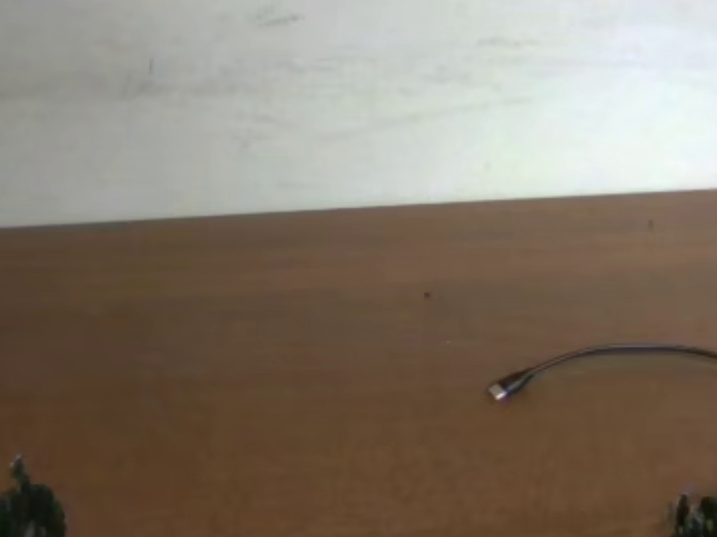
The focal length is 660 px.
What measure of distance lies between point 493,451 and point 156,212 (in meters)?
0.43

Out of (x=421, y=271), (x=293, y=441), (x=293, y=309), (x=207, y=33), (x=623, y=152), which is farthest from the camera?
(x=623, y=152)

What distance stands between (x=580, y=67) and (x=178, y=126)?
1.189 ft

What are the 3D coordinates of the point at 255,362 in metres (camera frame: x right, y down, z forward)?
(-0.065, 0.059, 0.416)

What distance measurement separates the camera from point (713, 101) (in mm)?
595

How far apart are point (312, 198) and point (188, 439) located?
0.32m

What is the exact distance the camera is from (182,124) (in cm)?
59.9

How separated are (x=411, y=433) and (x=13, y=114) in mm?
467

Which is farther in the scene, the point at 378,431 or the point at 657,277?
the point at 657,277

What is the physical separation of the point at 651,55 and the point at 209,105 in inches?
15.52

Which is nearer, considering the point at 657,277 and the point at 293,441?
the point at 293,441

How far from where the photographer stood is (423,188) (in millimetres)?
632

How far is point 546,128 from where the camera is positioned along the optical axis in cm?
60.6

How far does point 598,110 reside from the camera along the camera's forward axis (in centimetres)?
59.8

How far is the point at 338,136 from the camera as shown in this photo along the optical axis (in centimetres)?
60.6

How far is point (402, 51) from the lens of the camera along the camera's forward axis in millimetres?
572

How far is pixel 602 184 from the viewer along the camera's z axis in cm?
63.3

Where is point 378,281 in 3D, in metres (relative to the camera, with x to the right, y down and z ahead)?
(0.016, 0.010, 0.501)

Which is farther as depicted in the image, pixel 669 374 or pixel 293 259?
pixel 293 259

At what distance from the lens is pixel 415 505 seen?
0.31m

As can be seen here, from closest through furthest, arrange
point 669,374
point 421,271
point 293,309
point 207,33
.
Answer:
1. point 669,374
2. point 293,309
3. point 421,271
4. point 207,33

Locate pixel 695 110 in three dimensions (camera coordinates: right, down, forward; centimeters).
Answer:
(31.4, -14.7, 59.9)

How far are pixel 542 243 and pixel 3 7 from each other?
483mm
